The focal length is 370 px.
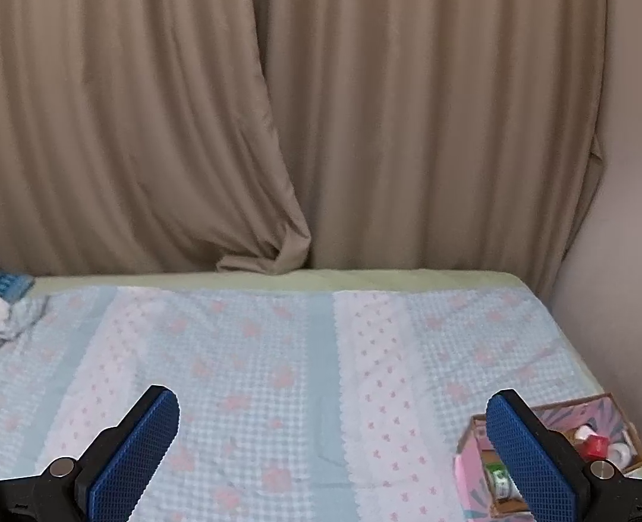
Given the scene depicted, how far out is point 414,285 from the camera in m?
0.938

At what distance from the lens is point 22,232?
91.9 cm

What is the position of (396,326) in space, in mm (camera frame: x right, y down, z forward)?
(170, 145, 802)

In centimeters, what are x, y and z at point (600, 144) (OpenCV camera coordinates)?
(80.1, -35.8, 79.5)

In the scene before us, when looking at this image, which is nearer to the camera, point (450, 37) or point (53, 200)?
point (450, 37)

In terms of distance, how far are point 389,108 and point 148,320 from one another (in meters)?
0.794

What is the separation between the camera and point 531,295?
2.867 ft

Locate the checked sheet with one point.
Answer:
(239,399)

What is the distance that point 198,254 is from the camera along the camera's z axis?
1.077 meters

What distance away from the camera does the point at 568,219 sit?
2.985 feet

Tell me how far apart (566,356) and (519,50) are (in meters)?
0.794

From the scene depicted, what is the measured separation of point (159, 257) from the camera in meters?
1.046

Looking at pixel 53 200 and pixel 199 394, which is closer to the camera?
pixel 199 394

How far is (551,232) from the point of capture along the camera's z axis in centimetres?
98.8

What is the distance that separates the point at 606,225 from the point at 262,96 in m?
0.972

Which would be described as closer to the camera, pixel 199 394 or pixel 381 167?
pixel 199 394

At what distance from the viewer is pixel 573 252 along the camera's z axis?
969 mm

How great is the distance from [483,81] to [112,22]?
3.177 feet
